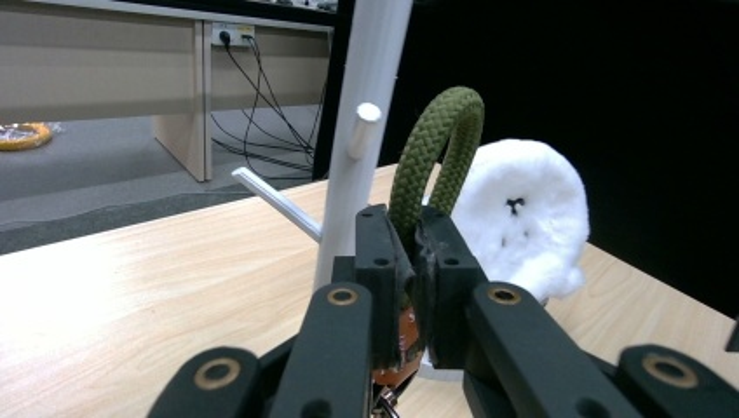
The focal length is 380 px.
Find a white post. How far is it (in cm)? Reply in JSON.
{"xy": [380, 18], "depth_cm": 13.4}
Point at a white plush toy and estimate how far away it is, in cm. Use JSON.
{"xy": [520, 213], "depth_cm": 28.5}
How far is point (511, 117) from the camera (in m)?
1.10
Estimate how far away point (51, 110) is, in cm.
119.0
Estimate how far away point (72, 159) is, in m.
1.64
